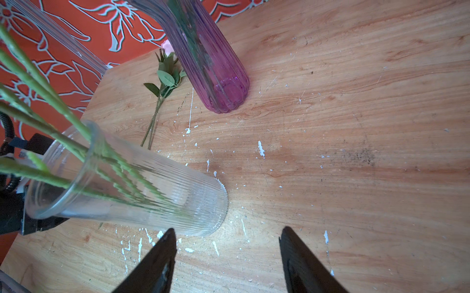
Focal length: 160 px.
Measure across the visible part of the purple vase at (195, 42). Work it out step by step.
Actual size ≈ 7.4 cm
Edges: (177, 57), (217, 27)
Apparent size = √((217 − 177)² + (57 − 27)²) = 50 px
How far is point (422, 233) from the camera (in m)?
0.166
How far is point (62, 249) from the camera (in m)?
0.380
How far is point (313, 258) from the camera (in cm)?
6.9
